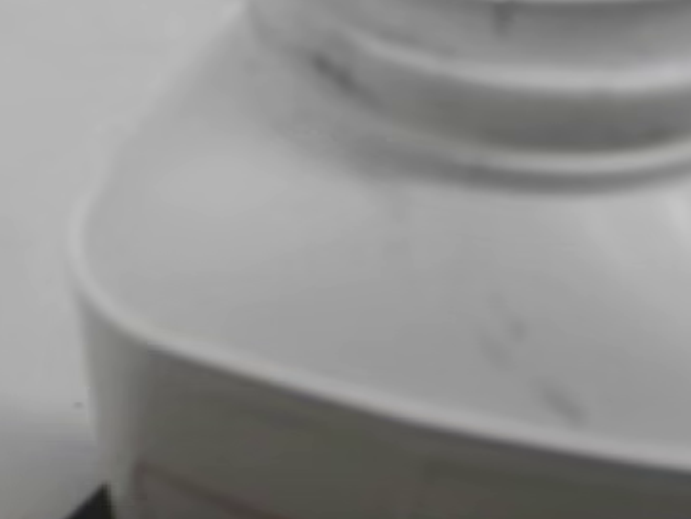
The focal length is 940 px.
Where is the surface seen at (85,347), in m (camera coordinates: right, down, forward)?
(-0.048, 0.016, 0.177)

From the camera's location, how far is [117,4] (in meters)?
0.287

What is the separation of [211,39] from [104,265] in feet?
0.342

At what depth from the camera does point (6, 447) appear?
0.521 ft

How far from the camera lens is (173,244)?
0.200 m

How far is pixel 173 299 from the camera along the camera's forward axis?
0.617ft

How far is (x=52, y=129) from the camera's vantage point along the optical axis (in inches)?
9.11

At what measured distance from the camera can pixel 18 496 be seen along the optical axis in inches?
5.98

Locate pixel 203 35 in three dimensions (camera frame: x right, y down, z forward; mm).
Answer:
(-42, -66, 278)

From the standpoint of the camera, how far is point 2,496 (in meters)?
0.152

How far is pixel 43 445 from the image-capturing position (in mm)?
160

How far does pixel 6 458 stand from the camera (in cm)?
15.7

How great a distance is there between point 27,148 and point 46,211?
2.5 centimetres

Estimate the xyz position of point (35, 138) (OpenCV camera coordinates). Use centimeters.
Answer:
(-7.4, -2.9, 22.8)
